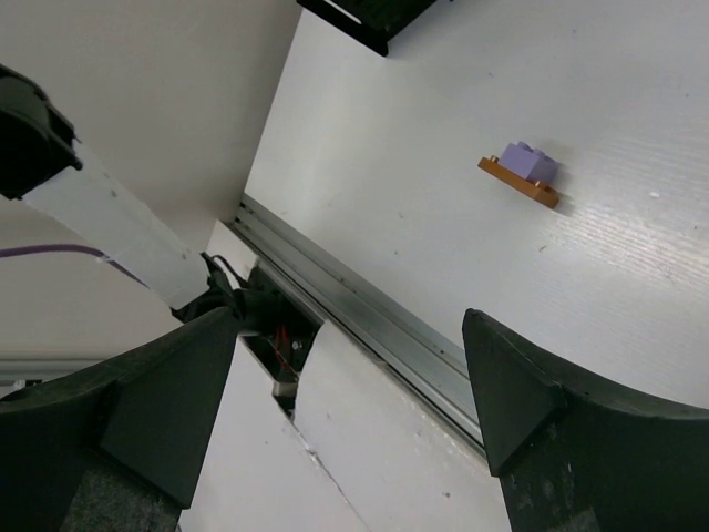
[request] depth of the black bin at (370, 17)
In centimetres, please.
[reply] Looks like 48.2 cm.
[request] Find the distance between the point at (476, 128) and the camera. In centimetres, please.
[reply] Estimated at 41.1 cm.
[request] Any idea how far the black bin at (370, 17) is from the metal rail at (366, 305)? In centimetres, please.
[reply] roughly 32.3 cm
